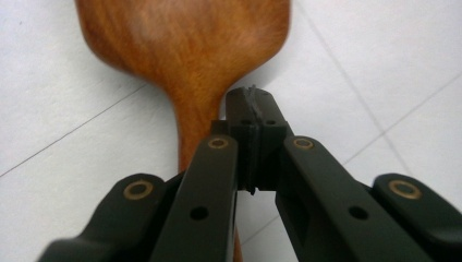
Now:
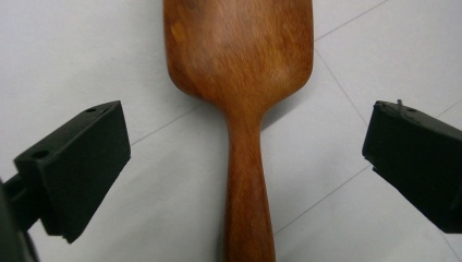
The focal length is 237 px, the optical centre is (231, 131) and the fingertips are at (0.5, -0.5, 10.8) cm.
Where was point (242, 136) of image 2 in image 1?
[192, 126]
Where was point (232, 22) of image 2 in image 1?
out of view
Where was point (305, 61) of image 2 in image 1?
[279, 17]
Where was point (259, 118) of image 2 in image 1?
[217, 100]
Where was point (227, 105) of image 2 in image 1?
[168, 83]
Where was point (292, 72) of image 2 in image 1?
[260, 33]
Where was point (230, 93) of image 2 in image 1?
[171, 65]
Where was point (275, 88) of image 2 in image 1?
[235, 57]
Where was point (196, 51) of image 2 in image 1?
[117, 5]
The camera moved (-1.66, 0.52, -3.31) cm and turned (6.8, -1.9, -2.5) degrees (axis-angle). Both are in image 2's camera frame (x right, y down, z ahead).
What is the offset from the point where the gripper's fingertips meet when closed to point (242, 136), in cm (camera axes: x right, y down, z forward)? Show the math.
Same point in image 1: (192, 126)
Lens distortion: small
Without the rotation = (192, 126) rotated by (-6.8, 1.9, 2.5) degrees = (200, 153)
Parallax in x = 200 − 242 = -42 px
Pixels from centre = 200 − 231 = -31 px
Depth = (focal length × move right − pixels from centre × move ahead) / parallax = (237 × (-1.66) − (-31) × (-3.31)) / (-42) = (-393.42 − 102.61) / (-42) = -496.03 / (-42) = 11.8 cm
Right of the camera = (x − centre x) × depth / focal length = (242 − 231) × 11.8 / 237 = 0.5 cm
Down from the camera = (y − centre y) × depth / focal length = (136 − 131) × 11.8 / 237 = 0.2 cm
Offset = (right, down, depth) − fingertips = (0.5, 0.2, 11.8) − (0.5, -0.5, 10.8) = (0.0, 0.7, 1.0) cm
Would closing now pinch that exact spot? maybe
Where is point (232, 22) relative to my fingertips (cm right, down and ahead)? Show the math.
Same point in image 1: out of view, so can't triangulate
Depth ≈ 9.6 cm
Right of the camera = (x − centre x) × depth / focal length = (232 − 231) × 9.6 / 237 = 0.0 cm
Down from the camera = (y − centre y) × depth / focal length = (22 − 131) × 9.6 / 237 = -4.4 cm
Offset = (right, down, depth) − fingertips = (0.0, -4.4, 9.6) − (0.5, -0.5, 10.8) = (-0.5, -3.9, -1.2) cm
Would closing now pinch that exact spot? no
